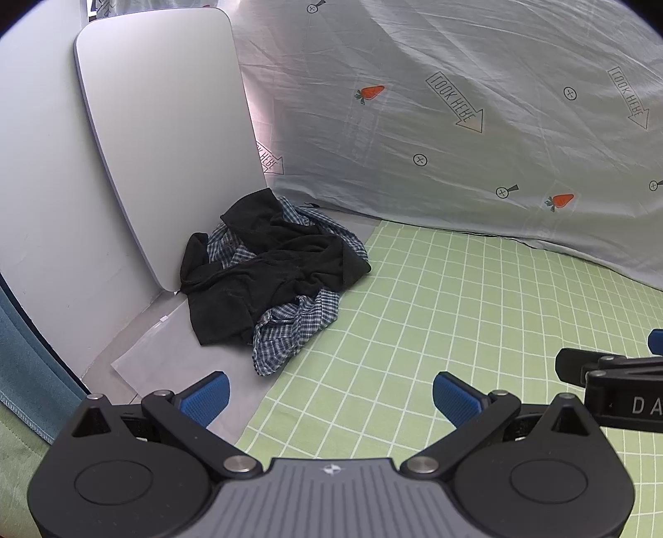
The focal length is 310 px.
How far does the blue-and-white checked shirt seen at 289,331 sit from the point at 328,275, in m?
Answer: about 0.12 metres
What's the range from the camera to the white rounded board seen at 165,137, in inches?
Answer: about 18 inches
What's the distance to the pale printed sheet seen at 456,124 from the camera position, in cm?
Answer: about 50 centimetres
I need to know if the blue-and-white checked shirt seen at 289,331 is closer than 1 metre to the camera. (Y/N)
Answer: Y
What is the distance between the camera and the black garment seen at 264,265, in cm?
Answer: about 52 centimetres
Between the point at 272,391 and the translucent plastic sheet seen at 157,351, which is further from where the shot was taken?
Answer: the translucent plastic sheet seen at 157,351
